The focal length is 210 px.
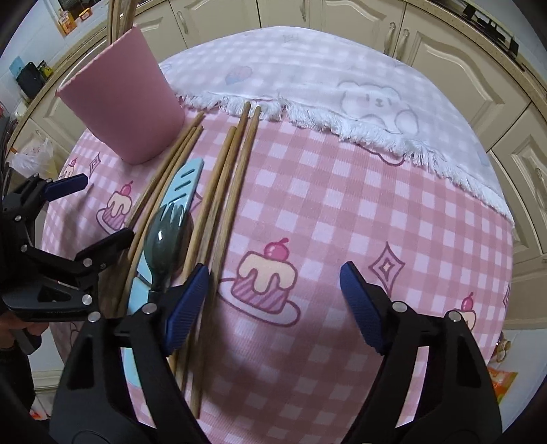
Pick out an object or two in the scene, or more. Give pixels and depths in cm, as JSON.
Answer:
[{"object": "white fringed cloth", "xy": [342, 69], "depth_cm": 18.1}]

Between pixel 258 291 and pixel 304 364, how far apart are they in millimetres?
55

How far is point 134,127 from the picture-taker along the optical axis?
12.9 centimetres

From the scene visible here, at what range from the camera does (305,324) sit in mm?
111

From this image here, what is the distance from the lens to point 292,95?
0.553 feet

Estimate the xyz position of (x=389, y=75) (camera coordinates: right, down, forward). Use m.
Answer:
(0.127, -0.151, 0.176)

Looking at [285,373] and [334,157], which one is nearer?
[285,373]

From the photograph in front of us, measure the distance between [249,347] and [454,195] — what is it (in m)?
0.19

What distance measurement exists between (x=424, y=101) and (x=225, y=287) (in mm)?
251

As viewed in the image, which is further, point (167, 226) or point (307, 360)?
point (167, 226)

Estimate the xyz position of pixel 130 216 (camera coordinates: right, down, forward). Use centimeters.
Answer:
(-12.1, 0.5, 14.6)

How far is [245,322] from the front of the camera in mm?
114

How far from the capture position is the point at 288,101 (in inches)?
6.49

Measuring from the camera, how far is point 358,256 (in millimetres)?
122

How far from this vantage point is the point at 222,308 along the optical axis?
11.8 centimetres

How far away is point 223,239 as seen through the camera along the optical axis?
133 millimetres

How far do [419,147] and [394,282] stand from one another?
4.30 inches

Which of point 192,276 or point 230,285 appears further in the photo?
point 230,285
